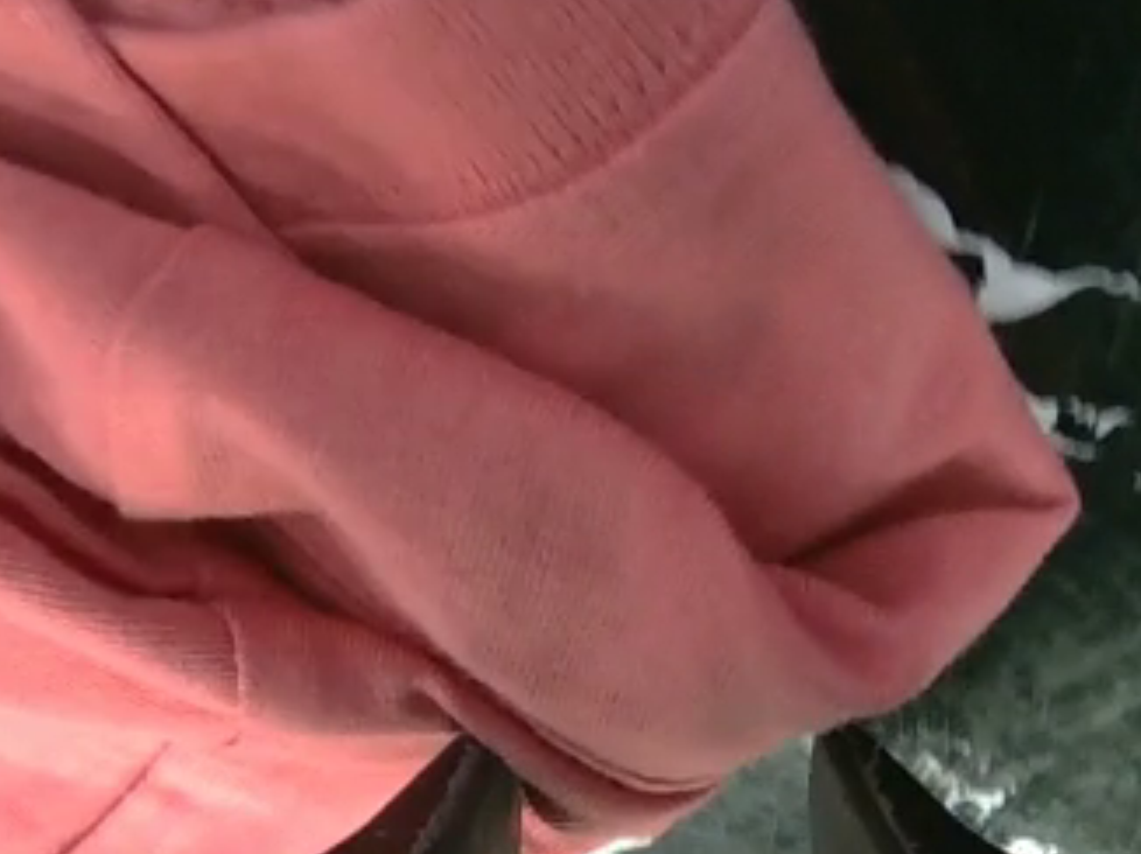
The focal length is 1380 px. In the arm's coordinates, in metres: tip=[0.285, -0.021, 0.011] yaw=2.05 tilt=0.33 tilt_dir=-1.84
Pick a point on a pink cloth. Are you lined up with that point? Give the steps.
Pink cloth: at (232, 285)
Going straight down, the gripper lands at: (662, 757)
Offset right in the picture ≈ -0.035 m
Offset up in the picture ≈ 0.056 m
Picture right, in the arm's axes = (cos(yaw), sin(yaw)) = (cos(2.05), sin(2.05)) = (-0.461, 0.887)
Picture up, in the arm's axes = (-sin(yaw), cos(yaw)) = (-0.887, -0.461)
Move = offset right · picture right + offset up · picture up = -0.035 · (-0.461, 0.887) + 0.056 · (-0.887, -0.461) = (-0.034, -0.057) m
New position = tip + move = (0.285, -0.021) + (-0.034, -0.057) = (0.251, -0.078) m
Length of the move = √((-0.034)² + (-0.057)²) = 0.066 m
Lined up (within 0.02 m)? 0.066 ≥ 0.02, so no
